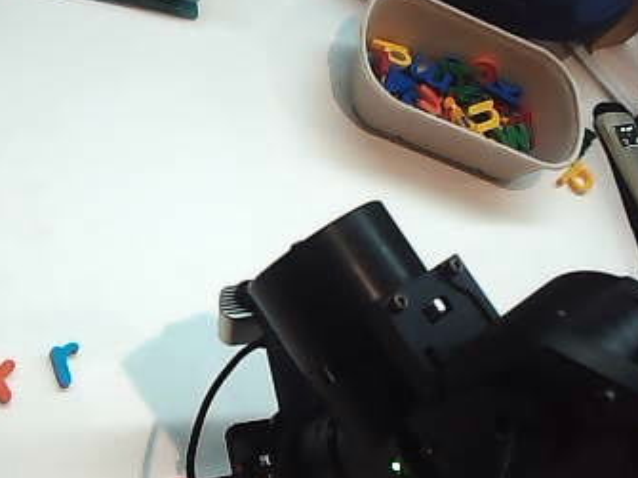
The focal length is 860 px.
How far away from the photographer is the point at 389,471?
0.298 metres

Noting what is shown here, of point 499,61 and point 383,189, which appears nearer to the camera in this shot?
point 383,189

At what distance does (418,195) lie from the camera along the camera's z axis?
647 millimetres

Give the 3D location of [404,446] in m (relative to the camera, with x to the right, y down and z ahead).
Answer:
(0.029, 0.071, 0.293)

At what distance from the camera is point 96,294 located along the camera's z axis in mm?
499

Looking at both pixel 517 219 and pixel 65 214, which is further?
pixel 517 219

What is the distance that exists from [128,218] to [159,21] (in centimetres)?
16.1

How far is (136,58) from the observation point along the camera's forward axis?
1.938ft

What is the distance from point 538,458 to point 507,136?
18.35 inches

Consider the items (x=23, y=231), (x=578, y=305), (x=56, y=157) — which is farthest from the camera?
(x=56, y=157)

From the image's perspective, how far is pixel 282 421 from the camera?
38.9cm

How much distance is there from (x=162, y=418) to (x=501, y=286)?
281mm

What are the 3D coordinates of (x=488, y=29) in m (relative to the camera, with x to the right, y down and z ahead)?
(0.128, -0.158, 0.689)

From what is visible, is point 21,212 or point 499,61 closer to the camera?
point 21,212

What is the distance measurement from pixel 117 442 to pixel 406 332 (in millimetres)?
241

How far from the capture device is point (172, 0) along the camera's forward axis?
2.053 ft

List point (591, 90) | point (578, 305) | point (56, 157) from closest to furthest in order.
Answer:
point (578, 305) < point (56, 157) < point (591, 90)

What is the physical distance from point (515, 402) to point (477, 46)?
0.484 m

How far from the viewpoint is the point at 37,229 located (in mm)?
502

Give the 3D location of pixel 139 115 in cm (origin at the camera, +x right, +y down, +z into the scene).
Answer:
(-11.8, -8.1, 57.1)

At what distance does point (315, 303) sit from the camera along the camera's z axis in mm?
298

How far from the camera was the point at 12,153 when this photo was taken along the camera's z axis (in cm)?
51.7

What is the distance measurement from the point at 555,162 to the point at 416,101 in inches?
4.43
